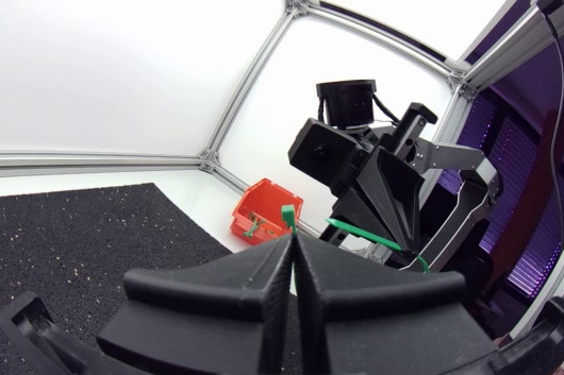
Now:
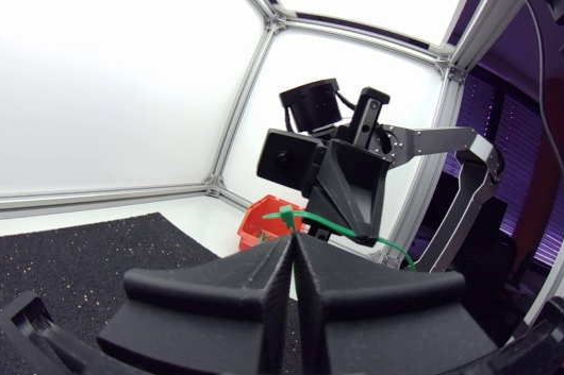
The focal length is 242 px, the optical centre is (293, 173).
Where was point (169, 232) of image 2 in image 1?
[163, 205]
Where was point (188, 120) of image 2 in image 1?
[194, 91]
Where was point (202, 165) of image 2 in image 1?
[199, 139]
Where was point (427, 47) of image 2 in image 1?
[443, 59]
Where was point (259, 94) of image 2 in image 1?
[268, 75]
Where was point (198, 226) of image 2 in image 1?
[191, 202]
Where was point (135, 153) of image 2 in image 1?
[136, 119]
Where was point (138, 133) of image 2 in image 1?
[143, 98]
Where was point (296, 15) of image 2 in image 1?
[319, 3]
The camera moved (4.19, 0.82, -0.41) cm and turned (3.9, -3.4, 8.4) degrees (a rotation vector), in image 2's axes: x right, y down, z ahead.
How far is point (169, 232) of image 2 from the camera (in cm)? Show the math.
Match in image 1: (163, 205)
Lens distortion: too large to triangulate
Depth ≈ 51.3 cm
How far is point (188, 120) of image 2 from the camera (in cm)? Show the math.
Match in image 1: (194, 91)
Lens distortion: too large to triangulate
Depth ≈ 73.4 cm
